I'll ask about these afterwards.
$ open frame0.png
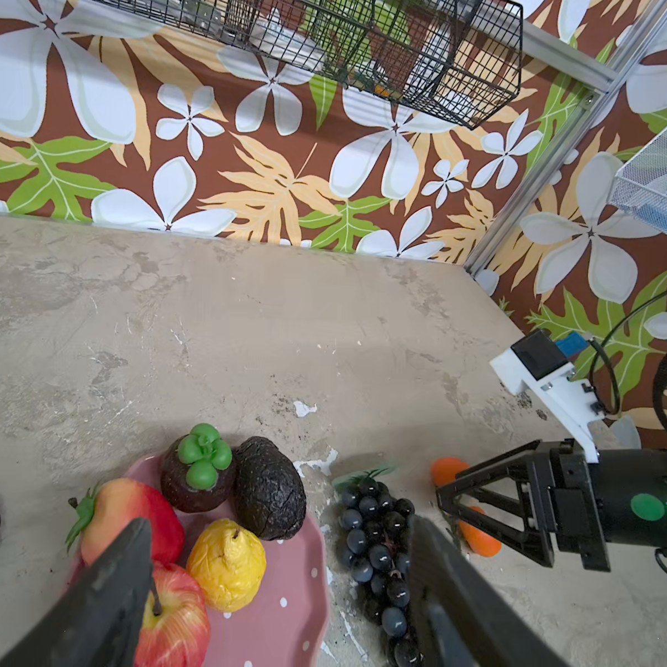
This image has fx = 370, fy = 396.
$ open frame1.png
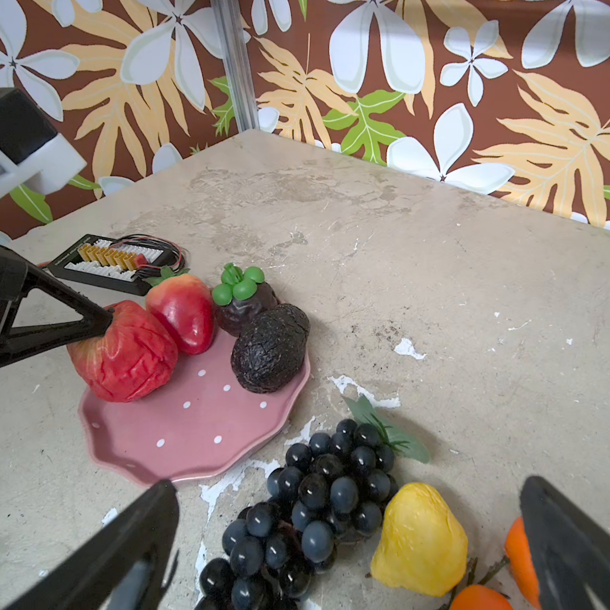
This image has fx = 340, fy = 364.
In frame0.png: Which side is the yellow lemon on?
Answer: left
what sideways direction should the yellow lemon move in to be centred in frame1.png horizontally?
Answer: left
